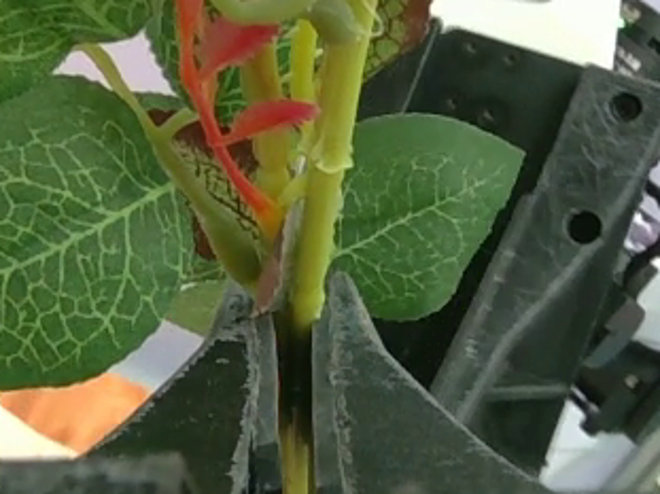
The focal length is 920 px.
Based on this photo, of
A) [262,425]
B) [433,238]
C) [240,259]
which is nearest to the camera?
[262,425]

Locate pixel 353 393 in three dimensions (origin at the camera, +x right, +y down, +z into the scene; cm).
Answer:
(0.2, 1.5, 9.4)

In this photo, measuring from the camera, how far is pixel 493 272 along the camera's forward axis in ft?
0.628

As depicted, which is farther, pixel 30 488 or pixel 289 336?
pixel 289 336

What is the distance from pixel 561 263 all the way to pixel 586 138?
0.031 metres

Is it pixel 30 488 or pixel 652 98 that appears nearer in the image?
pixel 30 488

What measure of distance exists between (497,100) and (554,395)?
0.236ft

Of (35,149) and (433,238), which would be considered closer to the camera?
(35,149)

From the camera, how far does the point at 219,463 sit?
7.5 cm

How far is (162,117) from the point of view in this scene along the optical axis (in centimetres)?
12.1

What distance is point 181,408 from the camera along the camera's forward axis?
89 mm

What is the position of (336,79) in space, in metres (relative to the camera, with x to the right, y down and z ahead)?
(0.001, -0.020, 0.108)

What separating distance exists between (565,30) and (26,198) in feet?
0.555

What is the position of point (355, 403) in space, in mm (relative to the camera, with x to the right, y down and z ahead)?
(2, 15, 91)

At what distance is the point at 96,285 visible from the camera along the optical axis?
12.1 centimetres

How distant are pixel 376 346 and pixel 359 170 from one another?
0.144 feet

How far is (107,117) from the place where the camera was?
118 millimetres

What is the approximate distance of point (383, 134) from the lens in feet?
0.480

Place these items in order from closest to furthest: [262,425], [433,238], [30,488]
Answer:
[30,488]
[262,425]
[433,238]

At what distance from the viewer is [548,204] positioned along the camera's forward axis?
0.203 meters

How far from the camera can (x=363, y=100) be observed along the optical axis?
22.0 centimetres

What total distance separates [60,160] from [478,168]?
7.0 cm
